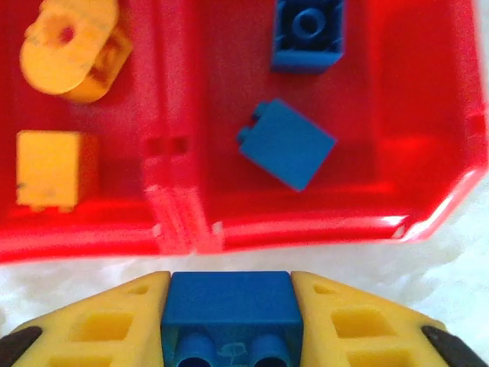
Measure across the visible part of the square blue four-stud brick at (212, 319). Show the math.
True span ≈ 3.1 cm
Edge pixels: (162, 319), (301, 319)
Span in pixels = 301 - 162 = 139 px
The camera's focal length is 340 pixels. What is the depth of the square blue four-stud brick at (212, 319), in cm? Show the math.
Distance from the camera = focal length * true span / span in pixels = 340 * 3.1 / 139 = 7.6 cm
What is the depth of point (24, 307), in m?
0.220
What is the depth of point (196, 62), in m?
0.163
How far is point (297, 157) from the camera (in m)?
0.175
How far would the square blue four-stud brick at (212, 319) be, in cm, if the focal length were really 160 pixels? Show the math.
Distance from the camera = focal length * true span / span in pixels = 160 * 3.1 / 139 = 3.6 cm
